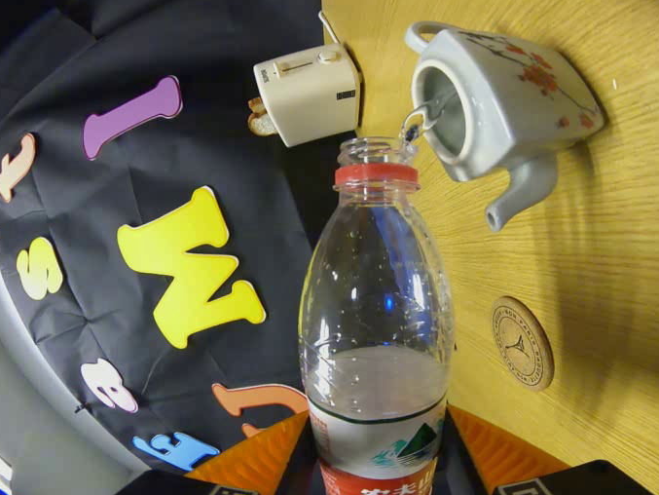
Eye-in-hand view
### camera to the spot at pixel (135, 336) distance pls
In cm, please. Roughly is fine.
65 cm

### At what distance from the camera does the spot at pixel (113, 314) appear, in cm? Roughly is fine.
65 cm

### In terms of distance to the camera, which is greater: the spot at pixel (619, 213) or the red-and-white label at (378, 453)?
the spot at pixel (619, 213)

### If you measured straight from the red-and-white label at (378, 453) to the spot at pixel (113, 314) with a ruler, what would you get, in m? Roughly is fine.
0.82 m

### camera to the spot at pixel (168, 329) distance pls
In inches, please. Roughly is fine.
25 in

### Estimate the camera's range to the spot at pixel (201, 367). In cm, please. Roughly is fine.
64 cm

